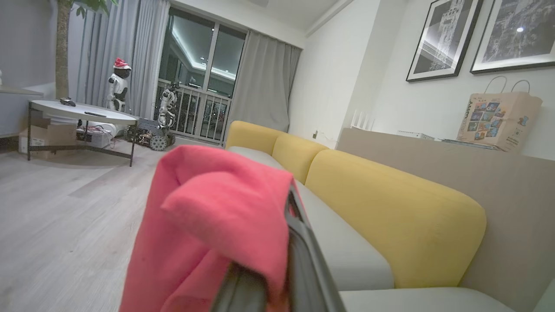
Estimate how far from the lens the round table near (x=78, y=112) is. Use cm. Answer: Roughly 167.6 cm.
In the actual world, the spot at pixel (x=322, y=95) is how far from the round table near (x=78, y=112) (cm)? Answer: 236.0 cm or so.
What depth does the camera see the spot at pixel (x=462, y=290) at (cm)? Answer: Approximately 74.2 cm.
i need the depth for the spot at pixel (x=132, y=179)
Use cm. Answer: 185.4 cm or so.
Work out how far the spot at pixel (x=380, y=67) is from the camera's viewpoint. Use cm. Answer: Somewhere near 209.6 cm.
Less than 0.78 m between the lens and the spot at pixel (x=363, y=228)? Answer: no
